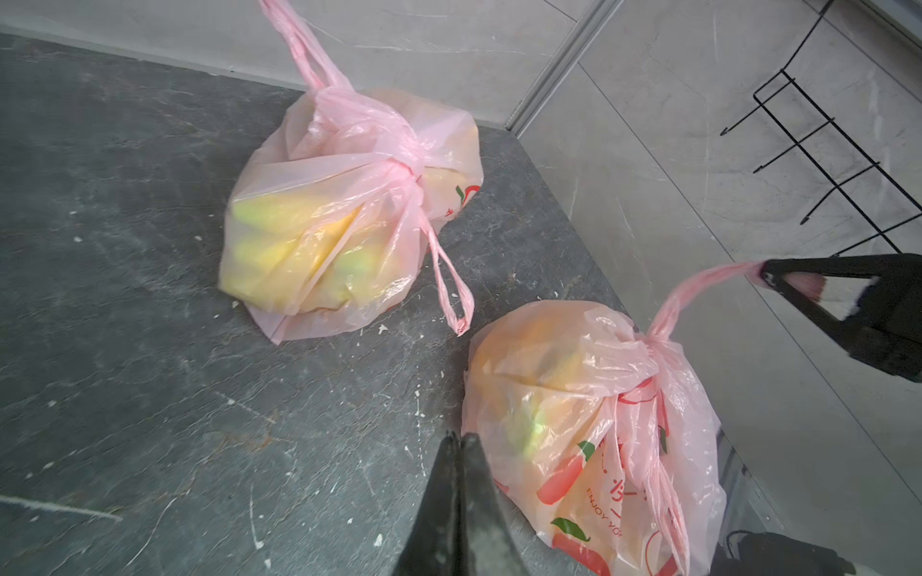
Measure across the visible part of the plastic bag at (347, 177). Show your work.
Real size ≈ 21.5 cm
Endpoints: (244, 167), (476, 191)
Apparent size = √((476 - 244)² + (191 - 167)²) = 233 px
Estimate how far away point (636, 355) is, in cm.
27.3
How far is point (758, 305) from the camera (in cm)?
54.3
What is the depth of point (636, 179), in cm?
64.9
